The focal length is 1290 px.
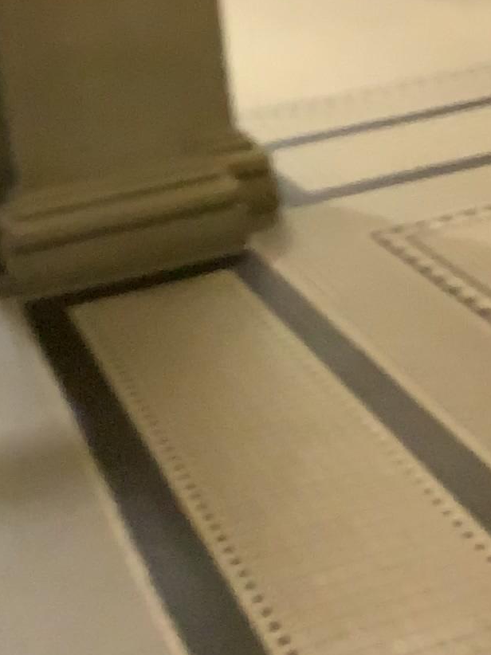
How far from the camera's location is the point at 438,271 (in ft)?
11.7

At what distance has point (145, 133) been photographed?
149 inches

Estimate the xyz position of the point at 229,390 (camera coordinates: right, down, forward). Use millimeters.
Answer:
(-38, 145, 3073)

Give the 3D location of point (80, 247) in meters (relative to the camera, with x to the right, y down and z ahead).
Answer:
(-0.48, -0.23, 3.72)

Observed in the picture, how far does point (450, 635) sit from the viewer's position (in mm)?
2234

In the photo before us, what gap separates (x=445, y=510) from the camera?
2555 mm

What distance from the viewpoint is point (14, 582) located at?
2.48 metres

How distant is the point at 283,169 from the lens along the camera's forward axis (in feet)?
14.3

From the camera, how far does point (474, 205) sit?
13.1 ft

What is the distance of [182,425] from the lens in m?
2.94

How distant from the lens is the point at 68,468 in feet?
9.27
